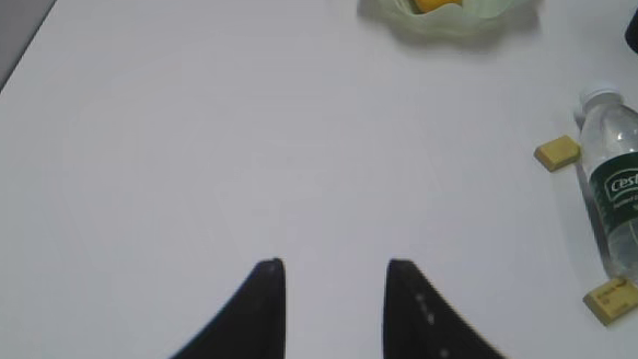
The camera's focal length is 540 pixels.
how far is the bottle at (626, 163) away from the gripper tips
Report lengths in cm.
Measured at the fingertips, my distance to the bottle at (626, 163) is 34.1 centimetres.
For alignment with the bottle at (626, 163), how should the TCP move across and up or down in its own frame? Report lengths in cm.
Aligning the claw with the bottle at (626, 163) in the end effector's frame takes 21.2 centimetres to the right and 7.1 centimetres down.
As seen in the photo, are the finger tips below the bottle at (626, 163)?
Yes.
